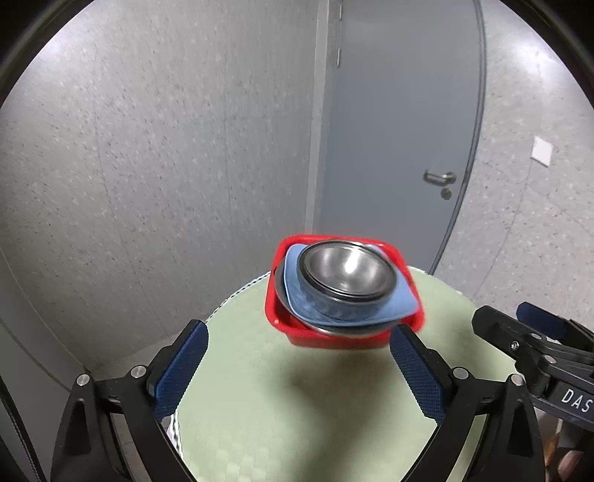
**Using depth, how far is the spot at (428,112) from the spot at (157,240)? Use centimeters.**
148.3 cm

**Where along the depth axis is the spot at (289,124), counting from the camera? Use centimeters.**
117.6 cm

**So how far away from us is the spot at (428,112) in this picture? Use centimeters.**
74.0 cm

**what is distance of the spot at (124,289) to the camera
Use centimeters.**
104.8 cm

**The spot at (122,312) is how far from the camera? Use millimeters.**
1096 mm

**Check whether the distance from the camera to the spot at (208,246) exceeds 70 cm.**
yes

